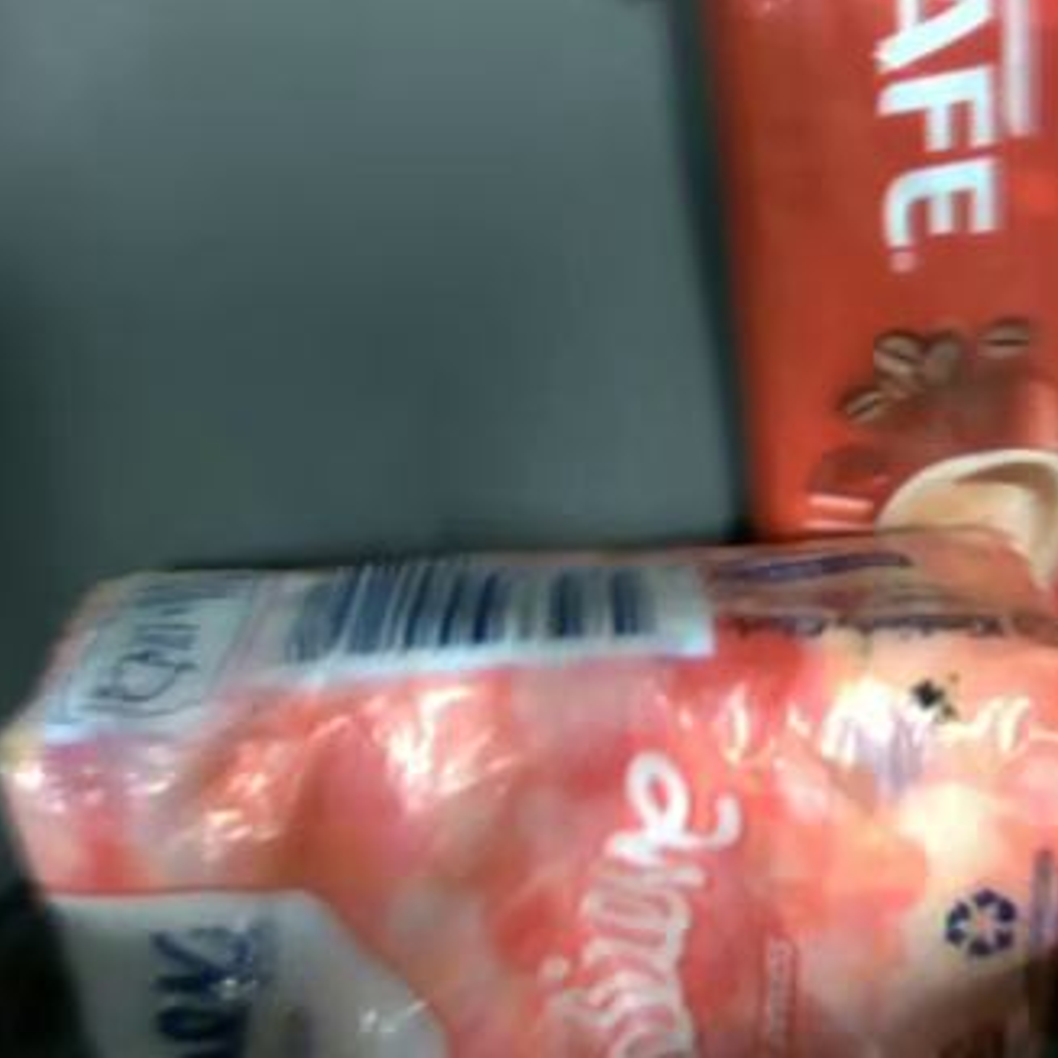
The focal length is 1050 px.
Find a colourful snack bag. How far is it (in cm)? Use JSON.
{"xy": [603, 804], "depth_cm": 6.2}
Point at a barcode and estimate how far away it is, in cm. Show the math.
Position in the image: (467, 609)
Endpoints: (294, 615), (702, 603)
Apparent span = √((702 - 294)² + (615 - 603)²) = 408 px
Physical span ≈ 2.7 cm
Distance from the camera = focal length · physical span / apparent span = 1050 · 2.7 / 408 = 6.9 cm
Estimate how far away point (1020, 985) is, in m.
0.067
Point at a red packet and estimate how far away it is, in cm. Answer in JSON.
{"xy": [904, 4], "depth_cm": 7.1}
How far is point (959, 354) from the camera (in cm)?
8.1
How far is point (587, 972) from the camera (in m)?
0.064
